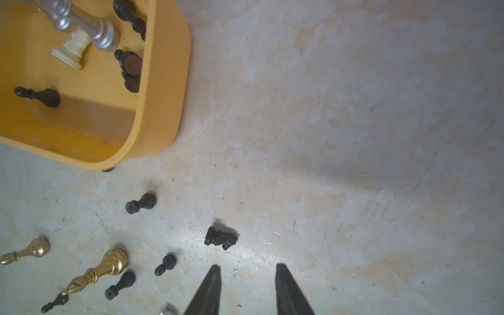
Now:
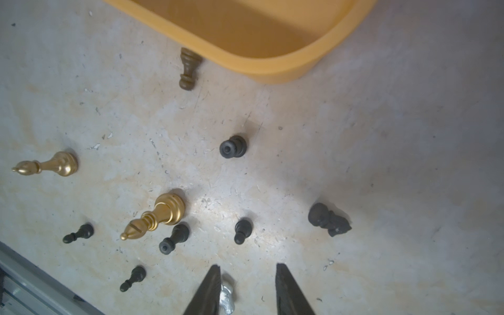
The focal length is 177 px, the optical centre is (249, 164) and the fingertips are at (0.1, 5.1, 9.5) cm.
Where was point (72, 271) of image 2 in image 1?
out of view
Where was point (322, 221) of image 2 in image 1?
[210, 240]
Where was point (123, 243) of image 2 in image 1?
[91, 301]
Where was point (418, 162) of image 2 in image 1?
[262, 178]
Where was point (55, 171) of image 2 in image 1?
[32, 255]
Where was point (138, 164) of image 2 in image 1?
[89, 232]
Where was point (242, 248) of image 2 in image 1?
[174, 278]
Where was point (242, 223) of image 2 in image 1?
[166, 257]
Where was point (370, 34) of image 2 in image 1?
[205, 106]
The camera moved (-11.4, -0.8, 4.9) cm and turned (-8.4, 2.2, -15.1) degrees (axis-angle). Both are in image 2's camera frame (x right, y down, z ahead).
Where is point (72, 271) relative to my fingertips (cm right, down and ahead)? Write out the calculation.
In image 1: out of view, so can't triangulate
Estimated depth ≈ 22.3 cm
Right of the camera ≈ -22.4 cm
Down from the camera ≈ 12.5 cm
Offset = (right, down, depth) - fingertips = (-22.4, 12.5, 22.3) - (0.1, 5.1, 9.5) = (-22.5, 7.4, 12.8) cm
Would closing now pinch that exact spot? no
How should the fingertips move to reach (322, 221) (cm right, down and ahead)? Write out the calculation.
In image 1: (210, 240)
Lens distortion: small
Without the rotation = (210, 240) rotated by (8.4, -2.2, 15.1) degrees = (190, 199)
Parallax in x = 190 - 322 = -132 px
Pixels from centre = 190 - 249 = -59 px
Depth = (focal length · move right - pixels from centre · move ahead) / parallax = (177 · (-11.4) - (-59) · 4.9) / (-132) = (-2017.8 - (-289.1)) / (-132) = -1728.7 / (-132) = 13.1 cm
Right of the camera ≈ 5.5 cm
Down from the camera ≈ 3.9 cm
Offset = (right, down, depth) - fingertips = (5.5, 3.9, 13.1) - (0.1, 5.1, 9.5) = (5.4, -1.2, 3.6) cm
Would closing now pinch that exact spot? no
